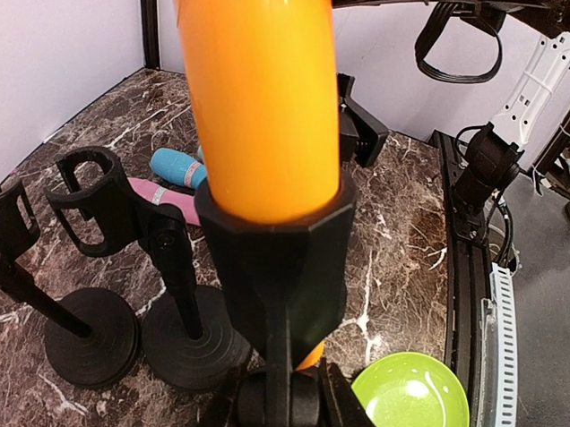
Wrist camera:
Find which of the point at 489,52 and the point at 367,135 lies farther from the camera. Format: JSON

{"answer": "point at 489,52"}

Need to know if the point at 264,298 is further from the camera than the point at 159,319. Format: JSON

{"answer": false}

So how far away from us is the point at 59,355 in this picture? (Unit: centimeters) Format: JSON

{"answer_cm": 22.6}

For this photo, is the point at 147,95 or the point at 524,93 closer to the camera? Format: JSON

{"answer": "point at 524,93"}

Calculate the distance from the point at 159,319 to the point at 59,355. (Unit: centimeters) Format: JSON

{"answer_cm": 11.8}

